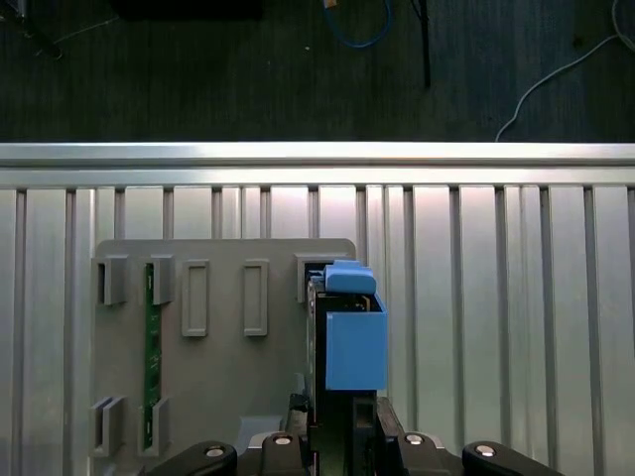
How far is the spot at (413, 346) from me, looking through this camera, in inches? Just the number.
12.8
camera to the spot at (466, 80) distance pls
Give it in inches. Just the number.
46.4
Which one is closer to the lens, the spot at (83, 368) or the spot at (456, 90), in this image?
spot at (83, 368)
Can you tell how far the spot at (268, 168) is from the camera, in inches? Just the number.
12.8
